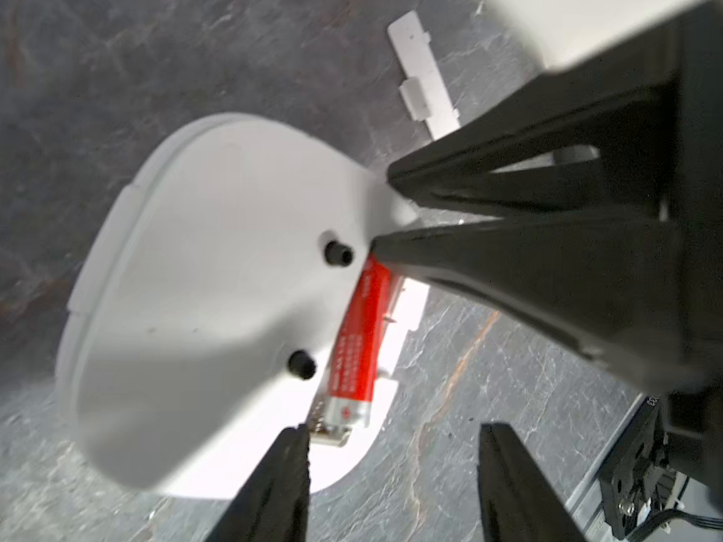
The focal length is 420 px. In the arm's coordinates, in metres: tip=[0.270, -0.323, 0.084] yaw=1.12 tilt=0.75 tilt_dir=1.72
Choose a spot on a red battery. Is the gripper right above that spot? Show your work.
Red battery: pixel (358, 341)
Going straight down, the gripper lands at: (326, 403)
Offset right in the picture ≈ 0.010 m
Offset up in the picture ≈ 0.015 m
Picture right, in the arm's axes = (cos(yaw), sin(yaw)) = (cos(1.12), sin(1.12)) = (0.436, 0.900)
Picture up, in the arm's axes = (-sin(yaw), cos(yaw)) = (-0.900, 0.436)
Move = offset right * picture right + offset up * picture up = 0.010 * (0.436, 0.900) + 0.015 * (-0.900, 0.436) = (-0.009, 0.016) m
Target = tip + move = (0.270, -0.323) + (-0.009, 0.016) = (0.261, -0.307) m
Length of the move = sqrt((-0.009)^2 + 0.016^2) = 0.018 m
Lined up (within 0.02 m)? 0.018 < 0.02, so yes
